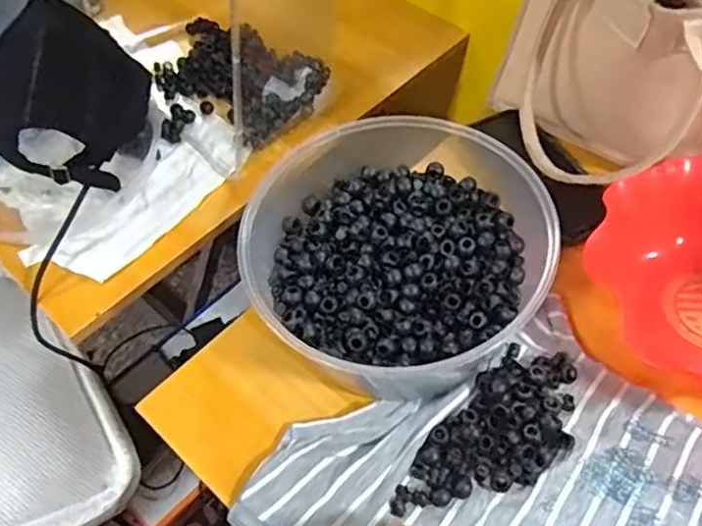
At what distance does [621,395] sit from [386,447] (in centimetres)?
18.3

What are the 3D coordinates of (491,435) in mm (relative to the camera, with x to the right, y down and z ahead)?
(101, 124, 461)

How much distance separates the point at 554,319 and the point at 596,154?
0.198m

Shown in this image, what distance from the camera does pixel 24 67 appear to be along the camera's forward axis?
559 millimetres

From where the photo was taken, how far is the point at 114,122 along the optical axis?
0.614 m

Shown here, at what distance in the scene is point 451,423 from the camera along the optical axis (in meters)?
0.471

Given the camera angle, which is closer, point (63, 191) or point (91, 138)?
point (91, 138)

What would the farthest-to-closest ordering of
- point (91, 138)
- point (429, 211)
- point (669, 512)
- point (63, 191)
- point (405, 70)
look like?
point (405, 70) → point (63, 191) → point (91, 138) → point (429, 211) → point (669, 512)

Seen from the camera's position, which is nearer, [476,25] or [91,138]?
[91,138]

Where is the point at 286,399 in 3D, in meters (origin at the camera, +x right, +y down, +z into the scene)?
(-0.052, 0.110, 0.517)

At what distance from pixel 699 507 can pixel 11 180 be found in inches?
27.76

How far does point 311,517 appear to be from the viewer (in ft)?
1.457

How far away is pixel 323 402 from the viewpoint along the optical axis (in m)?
0.518

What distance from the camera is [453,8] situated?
0.840 meters

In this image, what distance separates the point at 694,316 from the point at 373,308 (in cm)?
27.2

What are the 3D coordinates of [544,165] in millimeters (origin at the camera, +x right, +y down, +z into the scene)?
(163, -82, 538)

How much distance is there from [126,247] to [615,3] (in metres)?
0.488

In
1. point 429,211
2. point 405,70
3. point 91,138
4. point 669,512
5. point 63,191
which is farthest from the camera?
point 405,70

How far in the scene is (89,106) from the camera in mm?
590

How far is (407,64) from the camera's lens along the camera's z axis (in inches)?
31.46

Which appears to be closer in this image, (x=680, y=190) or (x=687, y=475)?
(x=687, y=475)

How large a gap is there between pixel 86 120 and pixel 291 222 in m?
0.225

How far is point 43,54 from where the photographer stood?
56.3cm
